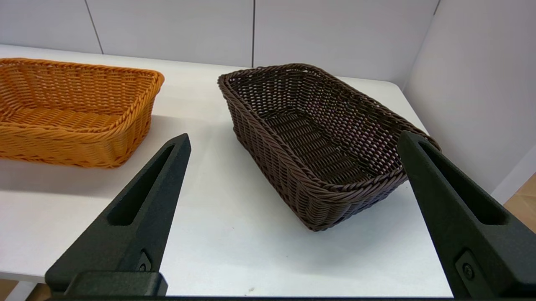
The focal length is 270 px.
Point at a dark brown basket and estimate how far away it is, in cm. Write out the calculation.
Position in the image: (318, 138)
Edge pixels: (261, 171), (358, 90)
Size in the image = √((358 − 261)² + (171 − 90)²) = 126 px
True size ≈ 19.4 cm
Depth = focal length × true size ÷ size in the image = 270 × 19.4 ÷ 126 = 41.6 cm
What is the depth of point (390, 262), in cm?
29.7
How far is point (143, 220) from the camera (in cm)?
7.7
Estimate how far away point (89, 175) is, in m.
0.374
